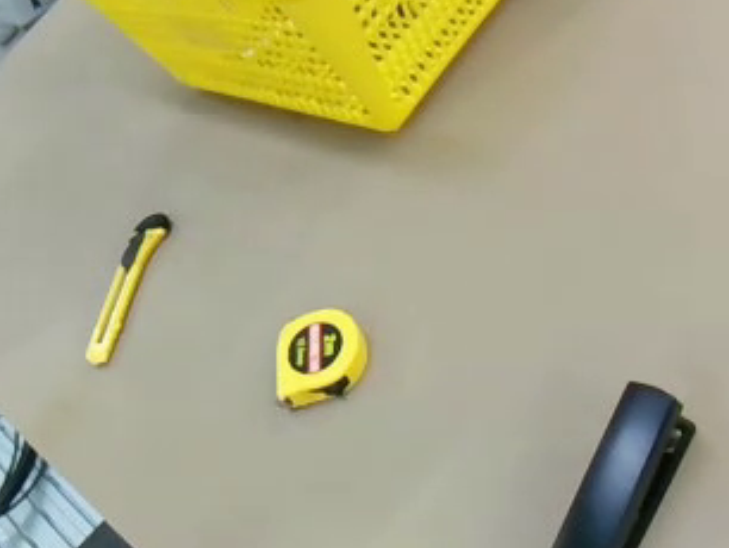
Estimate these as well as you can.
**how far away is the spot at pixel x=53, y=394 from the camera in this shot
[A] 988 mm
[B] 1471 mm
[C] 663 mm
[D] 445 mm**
[C]

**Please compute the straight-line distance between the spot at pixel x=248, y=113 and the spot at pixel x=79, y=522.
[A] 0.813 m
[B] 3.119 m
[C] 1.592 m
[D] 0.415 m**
[D]

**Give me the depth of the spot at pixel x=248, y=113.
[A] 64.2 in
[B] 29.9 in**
[B]

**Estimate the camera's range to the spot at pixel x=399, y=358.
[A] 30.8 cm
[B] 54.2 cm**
[B]

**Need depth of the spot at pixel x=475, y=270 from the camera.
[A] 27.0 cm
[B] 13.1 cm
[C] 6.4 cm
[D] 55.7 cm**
[D]

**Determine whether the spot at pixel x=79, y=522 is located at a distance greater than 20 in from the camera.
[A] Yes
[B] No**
[A]

